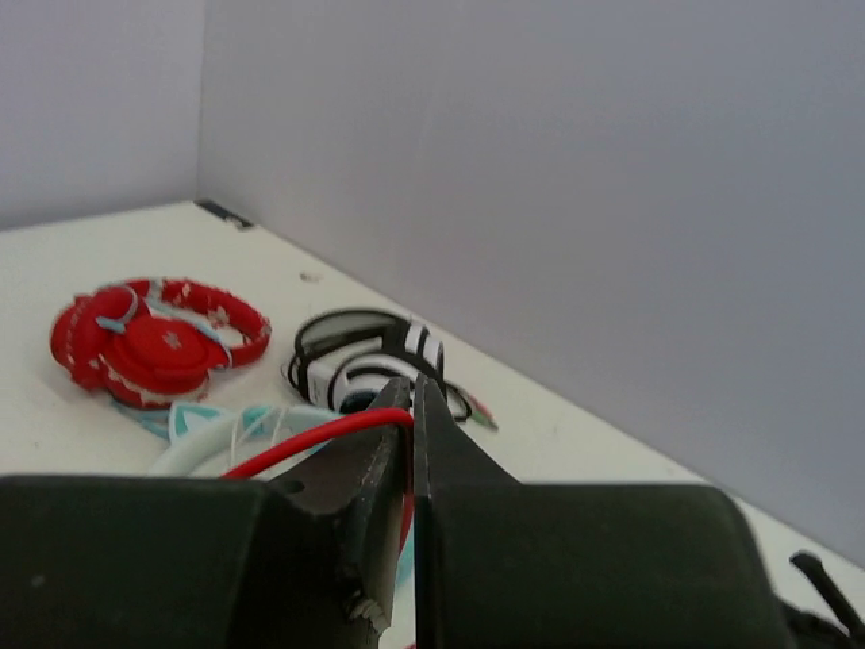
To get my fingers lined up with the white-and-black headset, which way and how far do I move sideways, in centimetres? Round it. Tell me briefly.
Roughly 4 cm left.
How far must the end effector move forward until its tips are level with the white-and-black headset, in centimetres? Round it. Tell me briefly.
Something like 21 cm.
